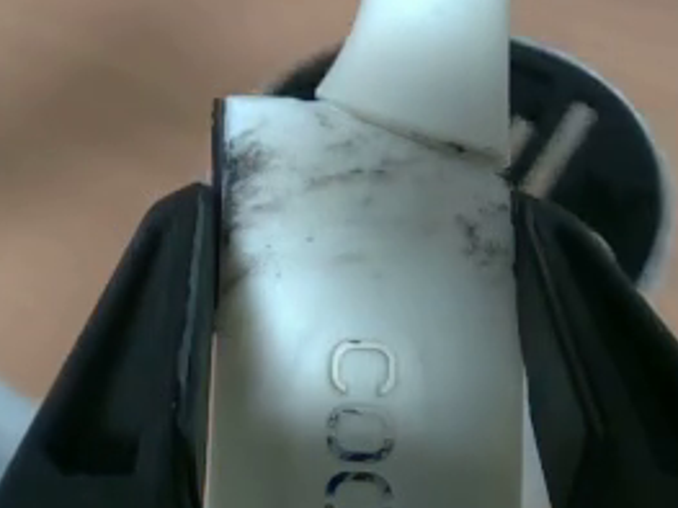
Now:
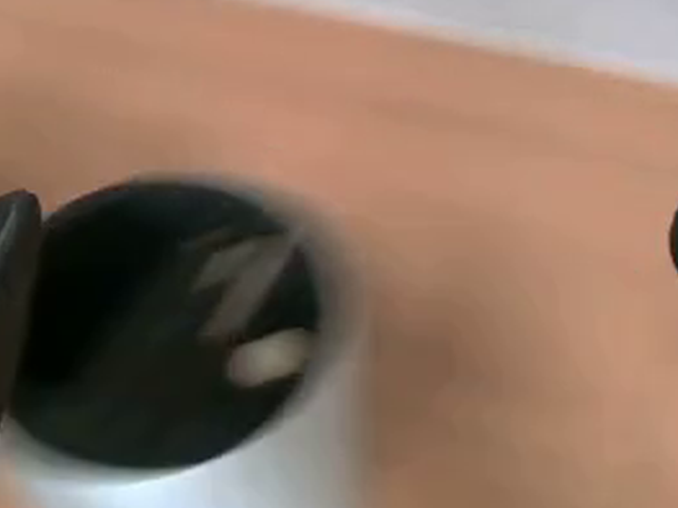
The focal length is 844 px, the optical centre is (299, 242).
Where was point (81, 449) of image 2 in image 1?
hidden
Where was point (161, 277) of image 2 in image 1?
hidden
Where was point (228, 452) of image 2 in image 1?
hidden
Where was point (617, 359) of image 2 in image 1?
out of view
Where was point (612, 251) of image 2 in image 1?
out of view
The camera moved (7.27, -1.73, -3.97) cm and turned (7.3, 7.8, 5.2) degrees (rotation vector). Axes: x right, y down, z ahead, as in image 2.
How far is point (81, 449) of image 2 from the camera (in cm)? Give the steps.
Match in image 1: hidden, so can't triangulate
Estimated depth ≈ 28.7 cm
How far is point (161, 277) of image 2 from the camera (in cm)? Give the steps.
Match in image 1: hidden, so can't triangulate
Estimated depth ≈ 34.5 cm
